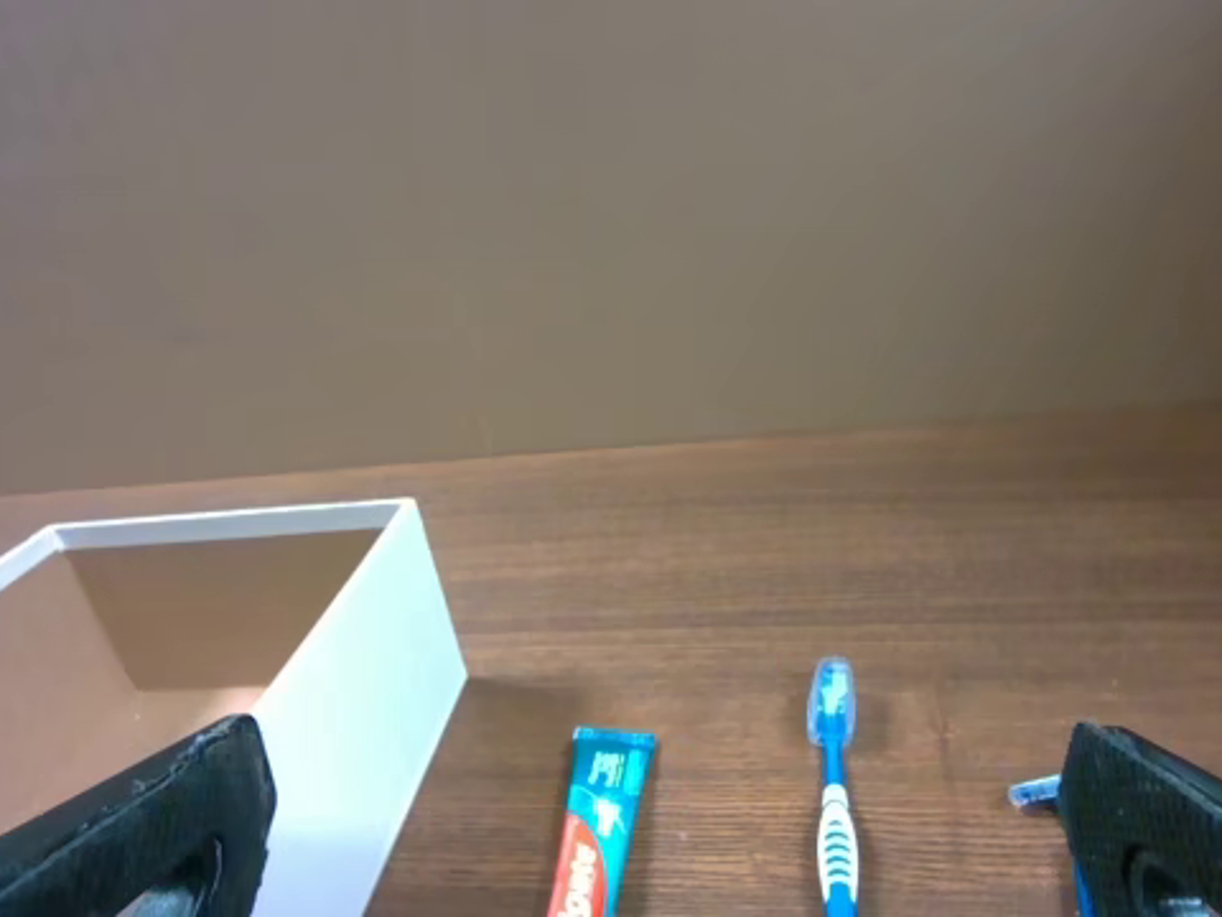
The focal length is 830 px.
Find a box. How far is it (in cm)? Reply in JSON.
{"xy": [148, 625], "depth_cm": 39.9}
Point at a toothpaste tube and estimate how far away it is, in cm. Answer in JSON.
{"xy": [612, 752], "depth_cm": 33.6}
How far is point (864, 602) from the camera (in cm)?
42.5
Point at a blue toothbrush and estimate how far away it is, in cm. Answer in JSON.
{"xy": [833, 676], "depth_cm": 34.4}
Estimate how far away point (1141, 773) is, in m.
0.081
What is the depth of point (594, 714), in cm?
37.5
